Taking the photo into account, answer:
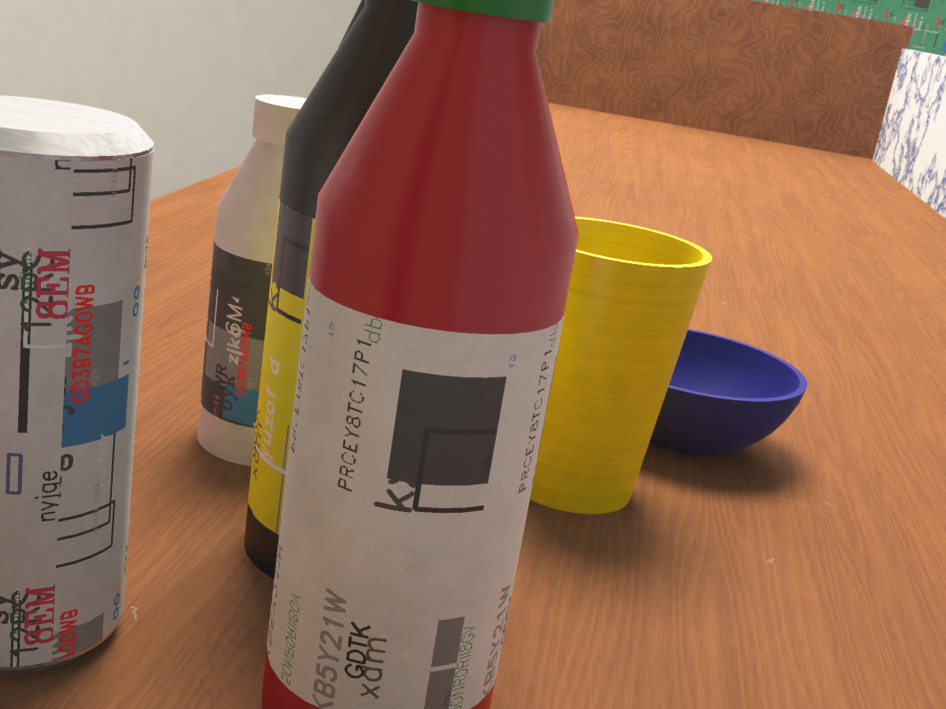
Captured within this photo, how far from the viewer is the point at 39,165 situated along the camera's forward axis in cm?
24.1

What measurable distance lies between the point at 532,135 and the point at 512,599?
16.9 centimetres

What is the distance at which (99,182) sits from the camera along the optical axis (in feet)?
0.818

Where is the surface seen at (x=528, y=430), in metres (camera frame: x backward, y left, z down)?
(-0.254, -0.012, 0.017)

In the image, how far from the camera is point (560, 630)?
342 millimetres

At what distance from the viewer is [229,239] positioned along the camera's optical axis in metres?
0.394

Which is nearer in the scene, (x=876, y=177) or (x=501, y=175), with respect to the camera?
(x=501, y=175)

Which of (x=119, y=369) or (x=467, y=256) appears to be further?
(x=119, y=369)

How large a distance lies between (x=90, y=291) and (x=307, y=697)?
105 millimetres

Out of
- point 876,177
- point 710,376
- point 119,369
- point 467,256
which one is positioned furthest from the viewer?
point 876,177

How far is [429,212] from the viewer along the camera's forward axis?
0.748ft

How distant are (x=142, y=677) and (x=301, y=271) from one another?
11.3 cm

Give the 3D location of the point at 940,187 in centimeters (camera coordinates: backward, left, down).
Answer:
(-134.0, -54.4, -19.4)

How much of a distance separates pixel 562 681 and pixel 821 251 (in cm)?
73.5

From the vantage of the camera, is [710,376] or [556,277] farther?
[710,376]

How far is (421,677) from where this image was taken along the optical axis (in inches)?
10.27

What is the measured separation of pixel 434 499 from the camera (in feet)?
0.806

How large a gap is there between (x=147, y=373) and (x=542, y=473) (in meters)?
0.178

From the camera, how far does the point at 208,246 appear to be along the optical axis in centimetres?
69.0

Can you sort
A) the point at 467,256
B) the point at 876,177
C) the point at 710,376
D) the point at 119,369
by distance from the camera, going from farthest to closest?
the point at 876,177, the point at 710,376, the point at 119,369, the point at 467,256

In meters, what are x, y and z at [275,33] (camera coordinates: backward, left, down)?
(-3.883, 0.665, -1.082)

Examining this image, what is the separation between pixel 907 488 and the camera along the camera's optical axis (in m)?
0.493

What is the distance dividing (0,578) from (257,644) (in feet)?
0.235
